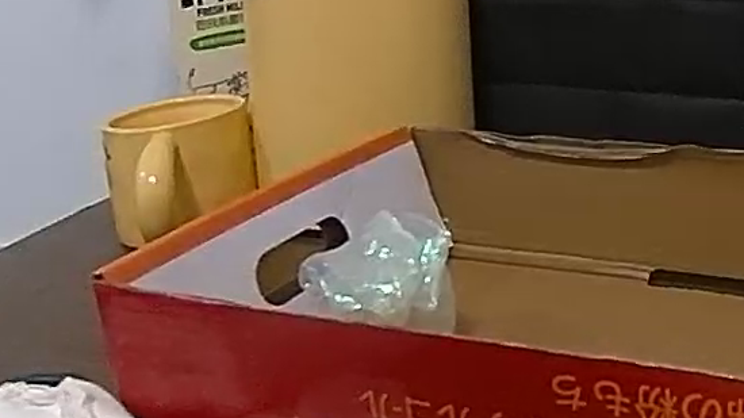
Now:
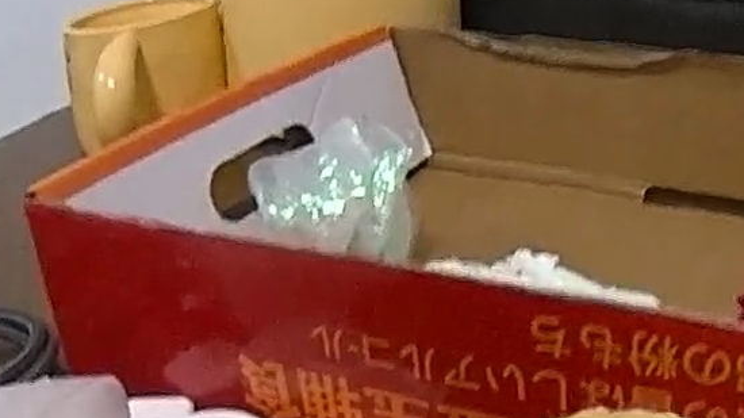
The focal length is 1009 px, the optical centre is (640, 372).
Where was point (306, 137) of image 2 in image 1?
[339, 228]
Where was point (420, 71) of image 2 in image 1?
[439, 168]
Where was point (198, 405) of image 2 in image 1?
out of view
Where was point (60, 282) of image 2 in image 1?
[125, 354]
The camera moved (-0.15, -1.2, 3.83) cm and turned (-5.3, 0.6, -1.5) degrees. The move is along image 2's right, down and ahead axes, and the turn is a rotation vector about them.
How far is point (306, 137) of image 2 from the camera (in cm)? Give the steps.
In image 1: (339, 228)
Lens distortion: too large to triangulate
Depth: about 39.5 cm
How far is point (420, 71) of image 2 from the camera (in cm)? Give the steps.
In image 1: (439, 168)
Lens distortion: too large to triangulate
Depth: about 45.4 cm
